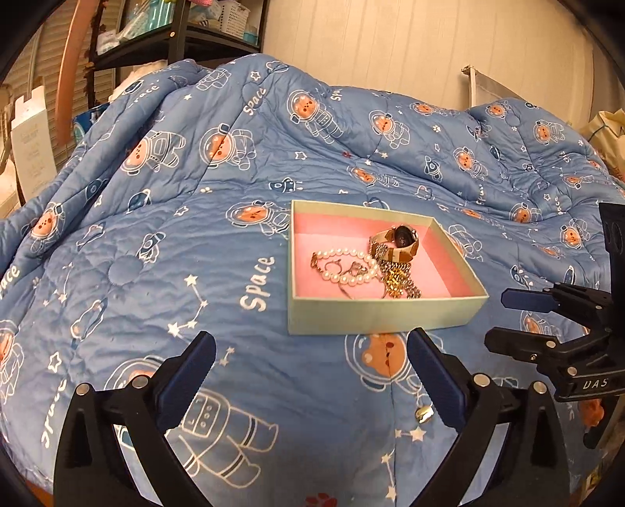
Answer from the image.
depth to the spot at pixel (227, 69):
32.4 cm
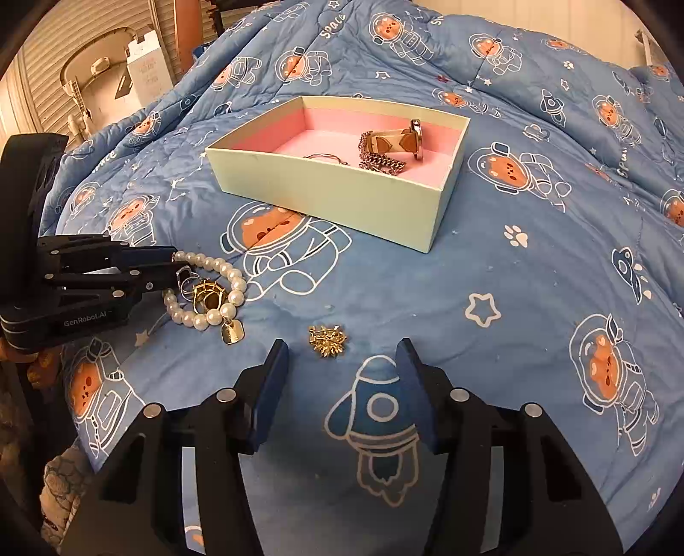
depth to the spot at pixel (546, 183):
18.3 cm
